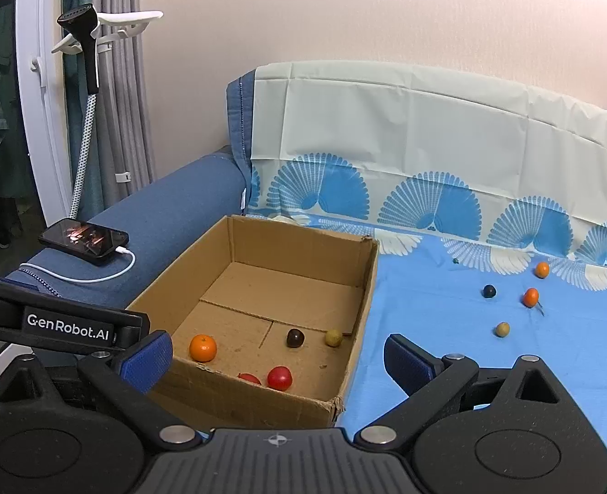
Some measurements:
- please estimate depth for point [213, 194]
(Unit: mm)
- Somewhere near 723 mm.
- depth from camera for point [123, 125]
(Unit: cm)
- Around 96.1 cm.
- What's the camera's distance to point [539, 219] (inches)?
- Approximately 28.9 in.
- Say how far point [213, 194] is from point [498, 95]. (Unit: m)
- Roughly 0.731 m in a straight line.
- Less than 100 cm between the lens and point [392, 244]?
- yep
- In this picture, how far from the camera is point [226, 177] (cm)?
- Looks like 80.0 cm.
